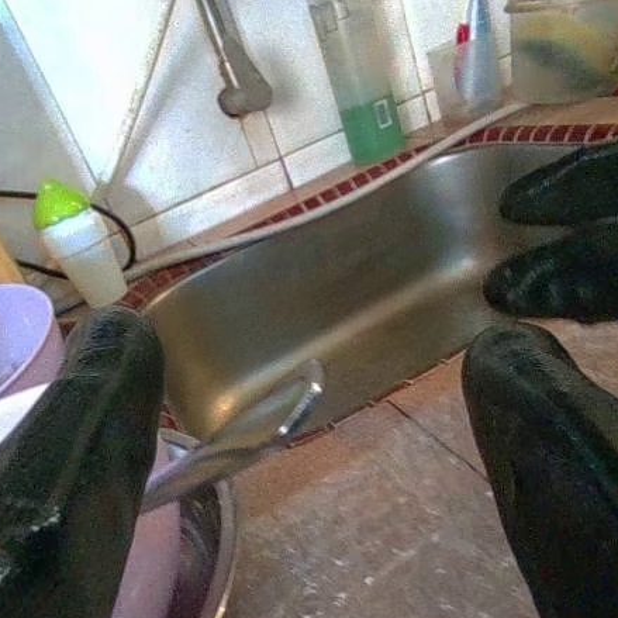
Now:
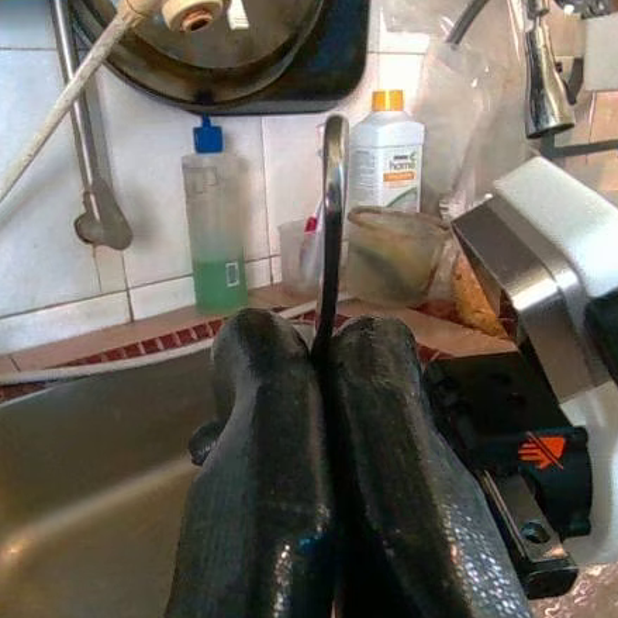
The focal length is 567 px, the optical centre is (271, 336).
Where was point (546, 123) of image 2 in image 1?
out of view
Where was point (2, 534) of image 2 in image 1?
[213, 396]
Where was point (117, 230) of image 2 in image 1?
[256, 88]
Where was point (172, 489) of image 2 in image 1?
[360, 341]
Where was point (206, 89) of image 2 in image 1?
out of view
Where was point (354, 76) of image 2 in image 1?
out of view
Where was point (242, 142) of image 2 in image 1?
out of view
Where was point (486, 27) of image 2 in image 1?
out of view
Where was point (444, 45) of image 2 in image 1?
out of view
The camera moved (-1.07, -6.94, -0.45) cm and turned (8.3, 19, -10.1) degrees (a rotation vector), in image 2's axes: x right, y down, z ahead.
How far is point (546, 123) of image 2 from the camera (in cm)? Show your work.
In image 1: out of view, so can't triangulate
Estimated depth ≈ 66.6 cm
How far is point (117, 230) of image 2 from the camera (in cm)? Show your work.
In image 1: (256, 88)
Lens distortion: small
With the camera's turn undone = (256, 88) rotated by (-8.3, -19, 10.1) degrees = (104, 155)
Disparity in y = 155 - 230 = -75 px
Pixels from centre = 155 - 336 = -181 px
Depth = (focal length × move down - pixels from centre × move ahead) / disparity = (567 × (-6.94) - (-181) × (-0.45)) / (-75) = (-3934.98 - 81.45) / (-75) = -4016.43 / (-75) = 53.6 cm
